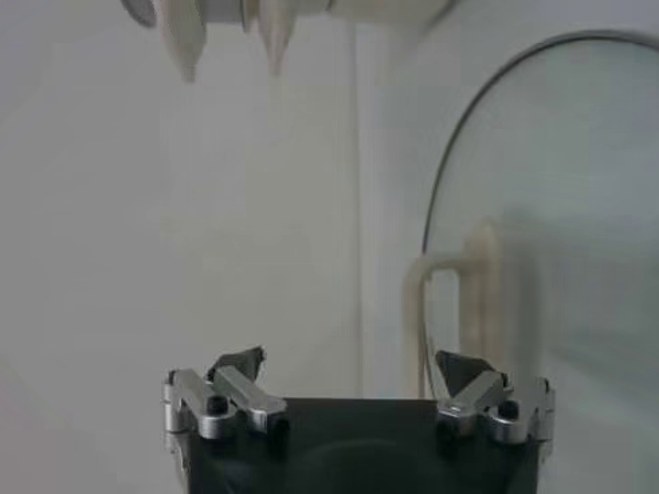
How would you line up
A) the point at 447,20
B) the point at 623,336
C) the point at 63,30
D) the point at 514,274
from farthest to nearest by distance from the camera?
1. the point at 63,30
2. the point at 447,20
3. the point at 514,274
4. the point at 623,336

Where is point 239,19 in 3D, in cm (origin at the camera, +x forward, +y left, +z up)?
(27.1, 5.5, 13.9)

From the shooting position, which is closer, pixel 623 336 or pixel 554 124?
pixel 623 336

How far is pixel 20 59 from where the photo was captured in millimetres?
576

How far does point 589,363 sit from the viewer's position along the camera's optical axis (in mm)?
205

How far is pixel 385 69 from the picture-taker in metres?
0.470

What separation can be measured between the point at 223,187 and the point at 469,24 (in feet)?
1.338

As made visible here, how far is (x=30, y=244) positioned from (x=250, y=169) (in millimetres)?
310

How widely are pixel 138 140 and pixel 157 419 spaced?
1.272 feet

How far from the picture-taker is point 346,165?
63.0 centimetres

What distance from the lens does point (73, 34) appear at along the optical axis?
58.2 centimetres

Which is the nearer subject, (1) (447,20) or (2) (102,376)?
(1) (447,20)

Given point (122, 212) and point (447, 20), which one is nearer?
point (447, 20)

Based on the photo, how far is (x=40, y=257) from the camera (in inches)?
23.28

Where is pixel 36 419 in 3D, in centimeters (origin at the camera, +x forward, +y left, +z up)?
(60.2, 40.1, -23.6)

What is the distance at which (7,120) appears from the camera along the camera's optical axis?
57.8cm

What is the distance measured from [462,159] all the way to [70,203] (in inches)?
20.56

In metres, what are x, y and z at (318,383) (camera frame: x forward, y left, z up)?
(0.643, 0.015, -0.199)

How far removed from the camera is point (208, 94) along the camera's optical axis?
0.605 meters

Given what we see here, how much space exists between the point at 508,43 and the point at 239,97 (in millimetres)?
433

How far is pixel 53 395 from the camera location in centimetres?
60.3

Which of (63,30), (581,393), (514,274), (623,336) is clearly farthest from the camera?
(63,30)

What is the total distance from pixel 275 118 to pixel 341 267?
22.9 centimetres
